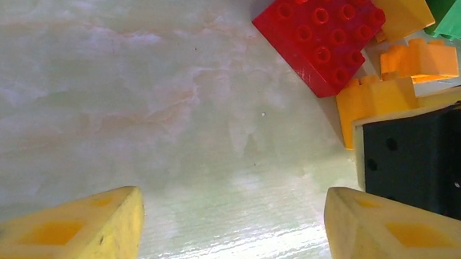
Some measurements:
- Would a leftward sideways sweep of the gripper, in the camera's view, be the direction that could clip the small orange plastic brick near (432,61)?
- no
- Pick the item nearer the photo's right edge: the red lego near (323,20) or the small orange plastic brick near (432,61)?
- the small orange plastic brick
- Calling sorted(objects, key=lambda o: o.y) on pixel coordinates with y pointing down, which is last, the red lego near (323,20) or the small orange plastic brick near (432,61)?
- the small orange plastic brick
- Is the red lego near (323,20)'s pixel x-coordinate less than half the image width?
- no
